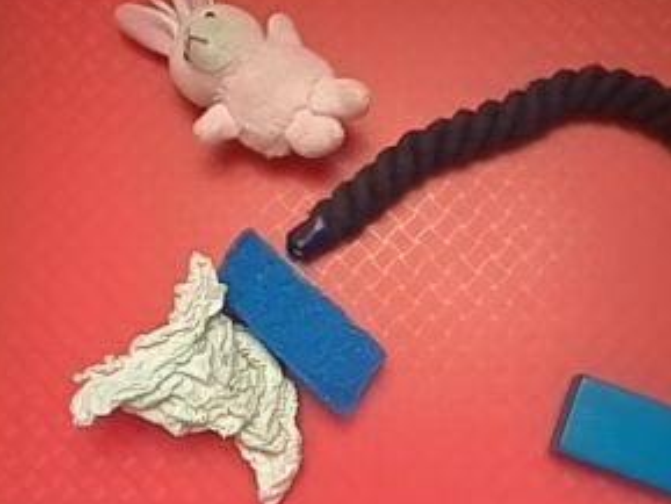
(1) Find out if the blue block seen at (644, 440) is farther than 0.5 metres from the camera
Solution: no
(2) Which is at less depth: point (572, 449) or point (170, 184)? Reply in plain English.
Solution: Point (572, 449) is closer.
(3) Looking at this photo, what's the depth of point (358, 354)? Reply in plain English.
Solution: I'd estimate 0.279 metres.
(4) How far is point (377, 361) from me, looking through this camera? Reply in plain English.
Solution: 0.279 metres from the camera.
(5) Straight-line distance, point (472, 433) to the blue block seen at (644, 440)? Reply in plain English.
Solution: About 0.062 metres.
(6) Please report the distance between the lens and point (644, 247). Reply in plain English.
Solution: 0.296 metres or so.
(7) Can you tell how far point (472, 433) is from the camera? Reply in plain English.
Solution: Close to 0.285 metres.
(8) What is the direct line distance between point (572, 449) and point (644, 247)? Reply in plain English.
Solution: Roughly 0.084 metres in a straight line.
